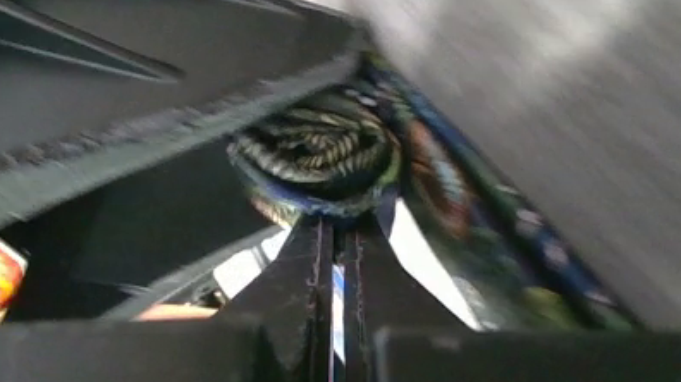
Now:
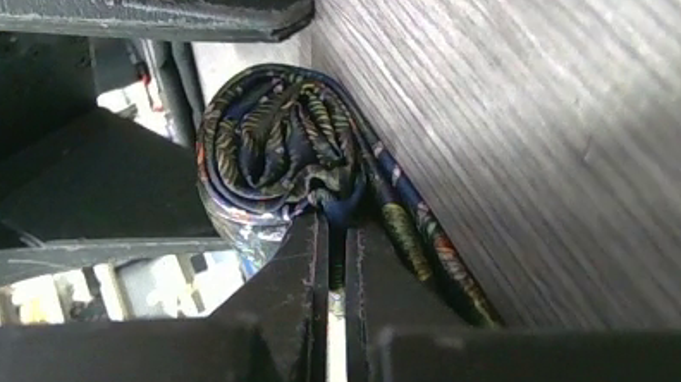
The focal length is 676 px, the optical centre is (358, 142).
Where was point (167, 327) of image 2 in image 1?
on the gripper
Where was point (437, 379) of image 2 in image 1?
on the gripper
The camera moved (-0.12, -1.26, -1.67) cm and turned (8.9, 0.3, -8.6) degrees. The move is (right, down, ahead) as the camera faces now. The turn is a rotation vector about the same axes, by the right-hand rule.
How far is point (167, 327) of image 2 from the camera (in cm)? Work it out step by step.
Same point in image 1: it moves with the camera, so can't triangulate
Estimated depth ~ 4.0 cm
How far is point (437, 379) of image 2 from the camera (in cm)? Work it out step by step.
Same point in image 1: it moves with the camera, so can't triangulate
Estimated depth ~ 3.9 cm
